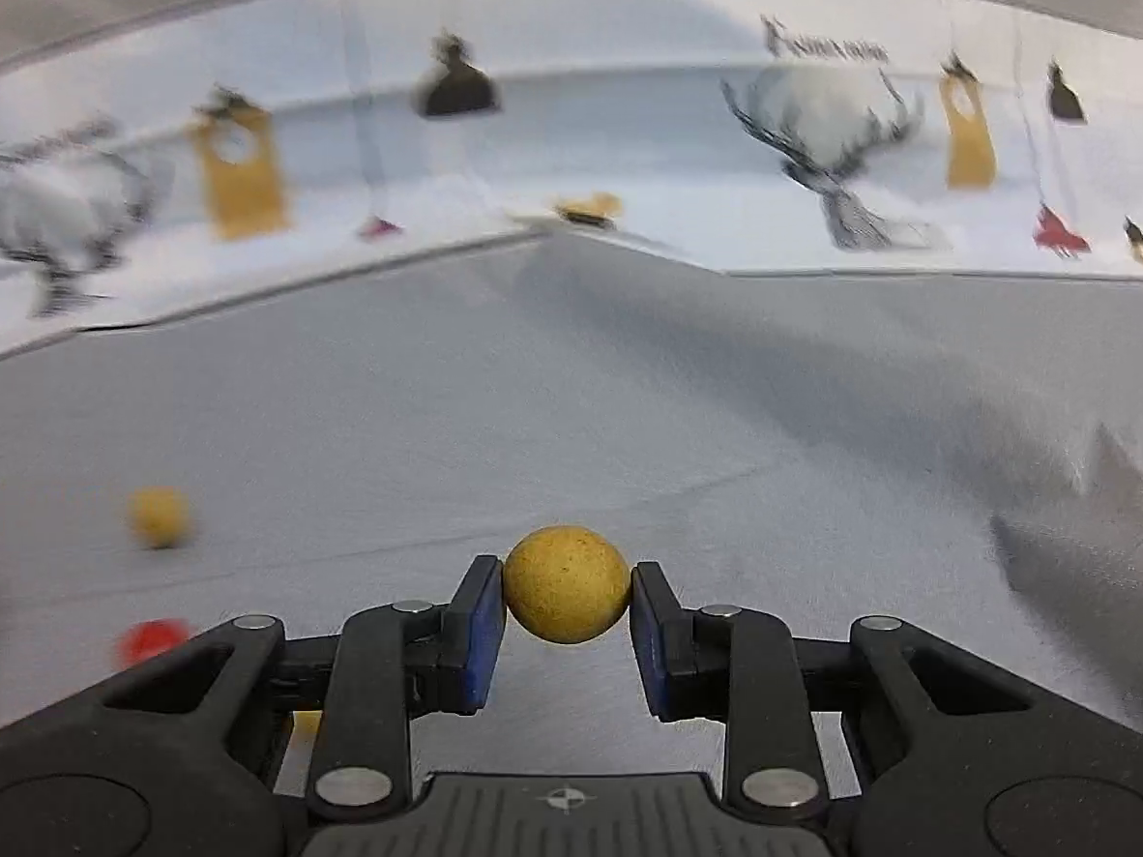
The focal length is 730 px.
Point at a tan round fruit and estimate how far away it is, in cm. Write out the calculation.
Position in the image: (567, 580)
Opposite edges: (566, 525), (566, 643)
Span in the image = 643 - 525 = 118 px
True span: about 2.2 cm
Depth = focal length * true span / span in the image = 730 * 2.2 / 118 = 13.6 cm
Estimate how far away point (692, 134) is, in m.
0.53
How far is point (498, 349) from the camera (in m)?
0.39
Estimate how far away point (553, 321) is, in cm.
40.7
